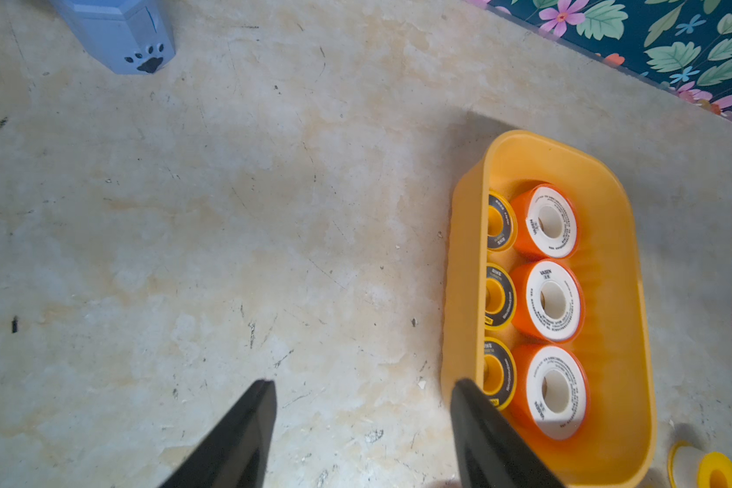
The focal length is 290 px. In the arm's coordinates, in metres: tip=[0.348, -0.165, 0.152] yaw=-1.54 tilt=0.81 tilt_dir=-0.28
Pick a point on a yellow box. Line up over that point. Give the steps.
Yellow box: pixel (607, 456)
Spot straight below the gripper: (312, 353)
Offset right in the image ≈ 0.220 m
Offset up in the image ≈ -0.071 m
Image right, in the arm's axes = (cos(yaw), sin(yaw)) = (cos(-1.54), sin(-1.54)) = (0.031, -1.000)
Image up, in the arm's axes = (-sin(yaw), cos(yaw)) = (1.000, 0.031)
Move = offset right × image right + offset up × image up = 0.220 × (0.031, -1.000) + (-0.071) × (1.000, 0.031) = (-0.064, -0.222) m
New position = tip + move = (0.348, -0.165) + (-0.064, -0.222) = (0.284, -0.387) m
Length of the move = √((-0.064)² + (-0.222)²) = 0.231 m
Lined up before the move (within 0.02 m)? 0.231 ≥ 0.02, so no
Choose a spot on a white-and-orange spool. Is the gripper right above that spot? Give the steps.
White-and-orange spool: pixel (552, 303)
Spot straight below the gripper: (312, 353)
Offset right in the image ≈ 0.223 m
Offset up in the image ≈ 0.036 m
Image right, in the arm's axes = (cos(yaw), sin(yaw)) = (cos(-1.54), sin(-1.54)) = (0.031, -1.000)
Image up, in the arm's axes = (-sin(yaw), cos(yaw)) = (1.000, 0.031)
Move = offset right × image right + offset up × image up = 0.223 × (0.031, -1.000) + 0.036 × (1.000, 0.031) = (0.043, -0.222) m
New position = tip + move = (0.348, -0.165) + (0.043, -0.222) = (0.391, -0.387) m
Length of the move = √(0.043² + (-0.222)²) = 0.226 m
Lined up (within 0.02 m)? 0.226 ≥ 0.02, so no
